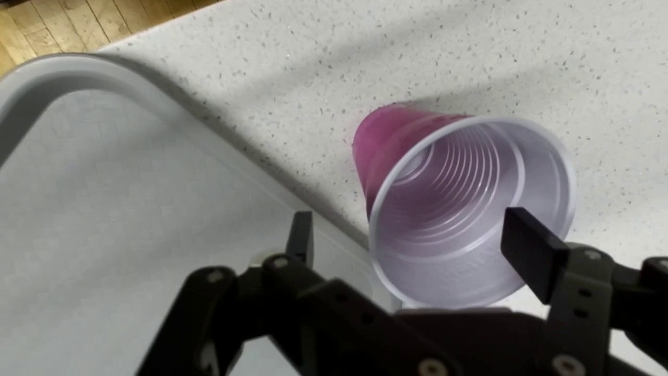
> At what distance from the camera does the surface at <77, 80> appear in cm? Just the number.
21.7
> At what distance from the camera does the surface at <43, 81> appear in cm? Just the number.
21.4
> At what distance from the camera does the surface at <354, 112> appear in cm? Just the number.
25.2
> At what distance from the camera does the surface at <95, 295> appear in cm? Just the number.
27.4
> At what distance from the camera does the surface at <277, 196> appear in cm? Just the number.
26.1
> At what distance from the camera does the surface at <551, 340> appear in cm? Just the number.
7.7
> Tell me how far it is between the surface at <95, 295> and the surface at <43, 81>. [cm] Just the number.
15.0
